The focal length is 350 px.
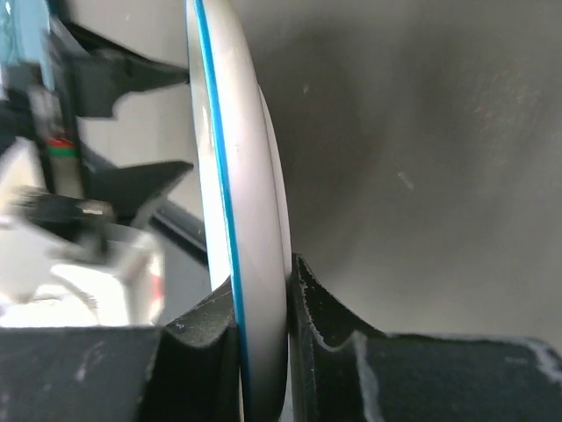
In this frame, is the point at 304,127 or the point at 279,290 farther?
the point at 304,127

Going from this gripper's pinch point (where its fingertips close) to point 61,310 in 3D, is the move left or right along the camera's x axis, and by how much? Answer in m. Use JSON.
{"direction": "left", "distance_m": 0.060}

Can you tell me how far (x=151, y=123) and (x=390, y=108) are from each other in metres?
0.223

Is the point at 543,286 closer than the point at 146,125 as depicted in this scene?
Yes

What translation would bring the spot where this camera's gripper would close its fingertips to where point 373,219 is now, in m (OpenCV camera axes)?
(0.054, -0.017, 0.039)

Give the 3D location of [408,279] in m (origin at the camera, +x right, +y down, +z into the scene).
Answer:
(0.068, 0.035, 0.183)

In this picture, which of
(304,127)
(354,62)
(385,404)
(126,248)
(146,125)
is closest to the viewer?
(385,404)

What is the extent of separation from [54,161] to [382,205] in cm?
15.1

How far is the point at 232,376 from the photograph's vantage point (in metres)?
0.061

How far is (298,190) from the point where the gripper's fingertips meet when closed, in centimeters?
7.8

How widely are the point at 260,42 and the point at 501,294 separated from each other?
19.1 centimetres

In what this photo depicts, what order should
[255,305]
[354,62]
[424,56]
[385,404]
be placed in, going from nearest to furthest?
[385,404] → [255,305] → [424,56] → [354,62]

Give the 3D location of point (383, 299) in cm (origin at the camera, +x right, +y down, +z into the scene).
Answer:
(5.8, 4.9, 19.6)

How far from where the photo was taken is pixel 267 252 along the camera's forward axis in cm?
8.5

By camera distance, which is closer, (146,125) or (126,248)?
(126,248)

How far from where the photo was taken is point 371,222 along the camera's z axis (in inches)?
7.47

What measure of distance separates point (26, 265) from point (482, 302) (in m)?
0.181

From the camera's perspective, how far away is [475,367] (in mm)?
32

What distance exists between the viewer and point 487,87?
142 mm

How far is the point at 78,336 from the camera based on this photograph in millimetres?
33

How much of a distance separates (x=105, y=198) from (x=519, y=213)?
21.7cm

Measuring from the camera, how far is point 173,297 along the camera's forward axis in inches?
13.47

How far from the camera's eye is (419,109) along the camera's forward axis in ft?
0.527

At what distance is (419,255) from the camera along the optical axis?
17.7 cm

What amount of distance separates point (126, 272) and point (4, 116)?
9.5 cm

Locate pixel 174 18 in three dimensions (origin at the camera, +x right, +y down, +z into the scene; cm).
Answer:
(-8.1, -14.9, 25.9)

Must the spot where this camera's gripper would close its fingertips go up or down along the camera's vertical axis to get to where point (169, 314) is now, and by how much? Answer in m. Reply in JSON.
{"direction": "down", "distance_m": 0.083}
